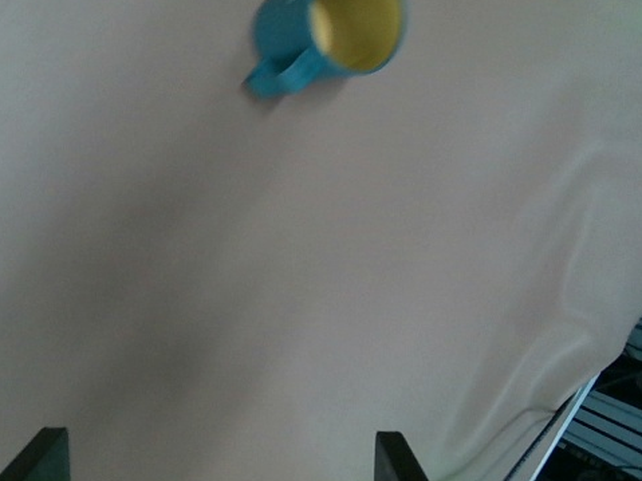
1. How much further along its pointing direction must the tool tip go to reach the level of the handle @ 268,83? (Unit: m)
Around 0.248 m to go.
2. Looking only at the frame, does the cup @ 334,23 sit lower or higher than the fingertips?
The cup @ 334,23 is higher in the frame.
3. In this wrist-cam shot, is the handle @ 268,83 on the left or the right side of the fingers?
Right for the handle @ 268,83.
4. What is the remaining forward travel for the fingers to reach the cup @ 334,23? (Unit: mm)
That'd be 277 mm.
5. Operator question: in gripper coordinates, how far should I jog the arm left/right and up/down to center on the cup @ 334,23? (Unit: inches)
Move the gripper 2.9 in to the right and 8.6 in up.
